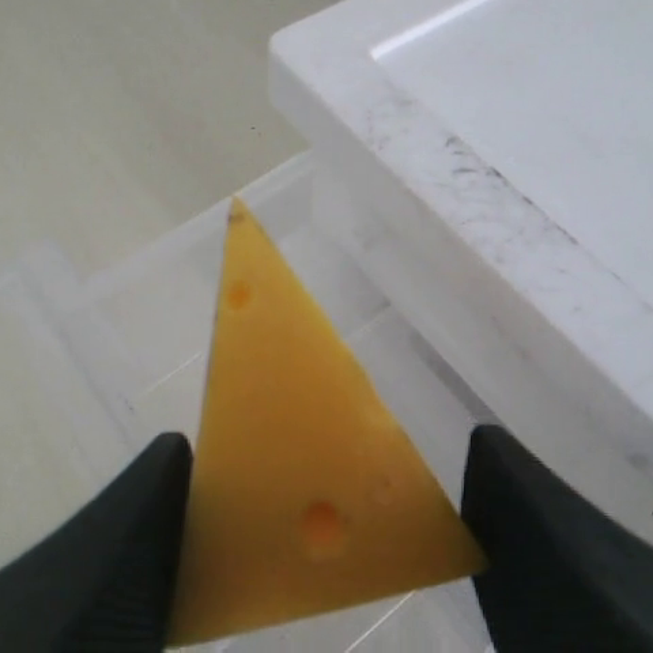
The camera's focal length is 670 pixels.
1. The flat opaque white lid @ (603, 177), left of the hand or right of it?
right
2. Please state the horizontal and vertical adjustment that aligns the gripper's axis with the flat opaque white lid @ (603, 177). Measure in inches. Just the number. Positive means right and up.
[2.5, 1.7]
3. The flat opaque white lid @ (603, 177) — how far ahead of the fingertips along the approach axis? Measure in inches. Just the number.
2.1
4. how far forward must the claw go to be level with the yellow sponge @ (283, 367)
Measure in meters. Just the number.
0.006
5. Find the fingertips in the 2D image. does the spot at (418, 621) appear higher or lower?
lower
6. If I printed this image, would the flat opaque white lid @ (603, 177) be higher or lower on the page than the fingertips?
higher
